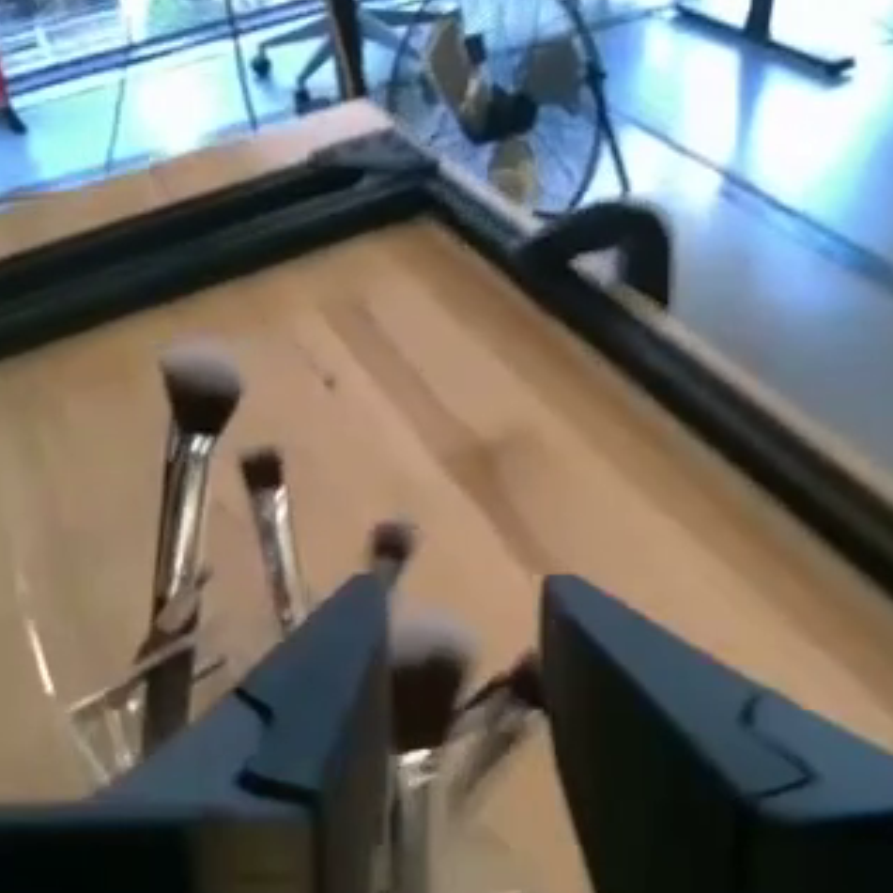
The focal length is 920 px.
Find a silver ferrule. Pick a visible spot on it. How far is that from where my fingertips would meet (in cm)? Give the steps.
Where the fingertips would meet: at (482, 608), depth ≈ 10.9 cm
Silver ferrule: at (190, 452), depth ≈ 25.0 cm
Ahead = object depth - fingertip depth = 25.0 - 10.9 = 14.1 cm
Right of the fingertips ≈ -6.6 cm
Down from the fingertips ≈ -1.9 cm
Straight-line distance = √(ahead² + right² + down²) = √(14.1² + (-6.6)² + (-1.9)²) = 15.7 cm
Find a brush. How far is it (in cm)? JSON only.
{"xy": [201, 378], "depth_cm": 24.4}
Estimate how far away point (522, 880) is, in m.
0.25
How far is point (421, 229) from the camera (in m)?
0.52
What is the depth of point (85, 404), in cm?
42.9
